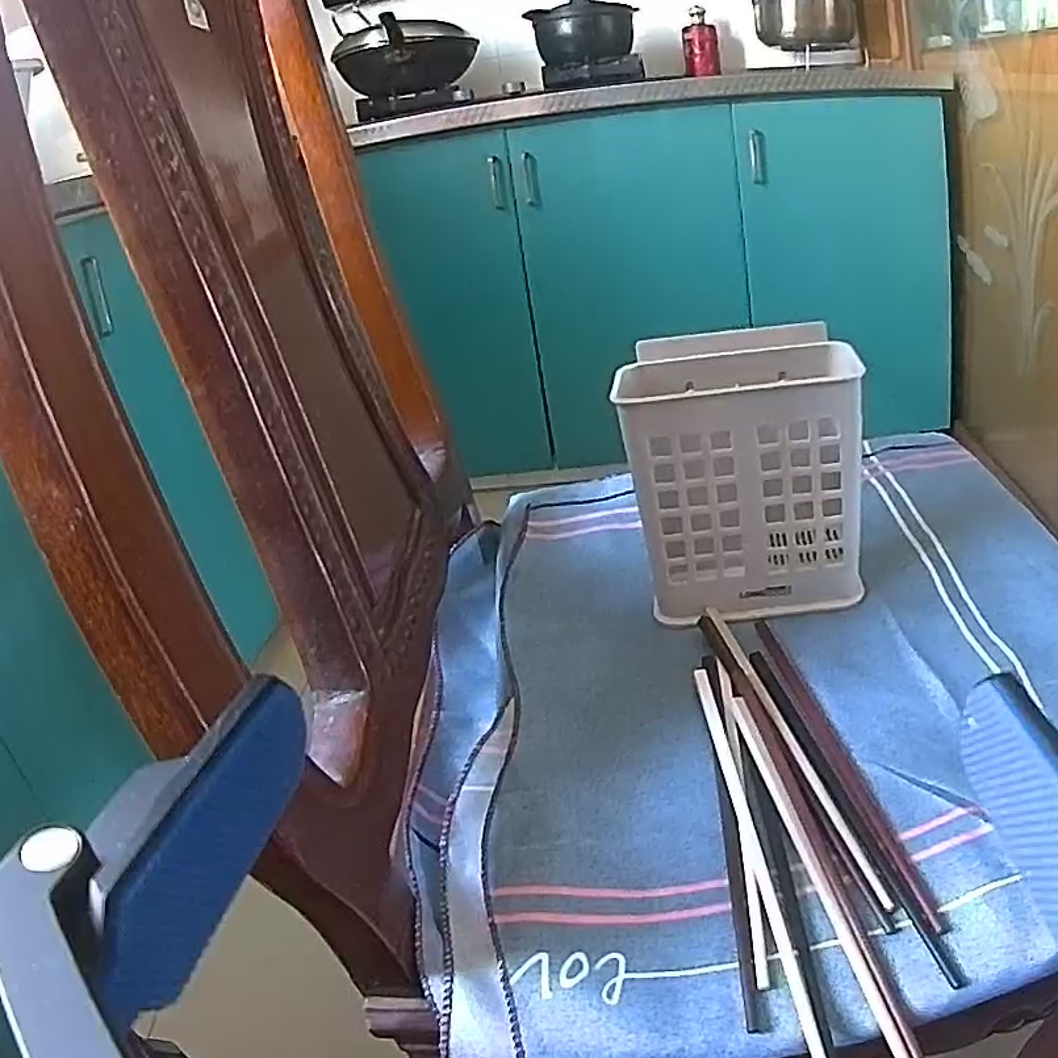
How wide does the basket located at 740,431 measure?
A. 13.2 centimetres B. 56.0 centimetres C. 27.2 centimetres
A
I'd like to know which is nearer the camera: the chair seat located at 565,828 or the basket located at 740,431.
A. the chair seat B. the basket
A
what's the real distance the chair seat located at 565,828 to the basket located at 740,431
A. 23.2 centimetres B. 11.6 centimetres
A
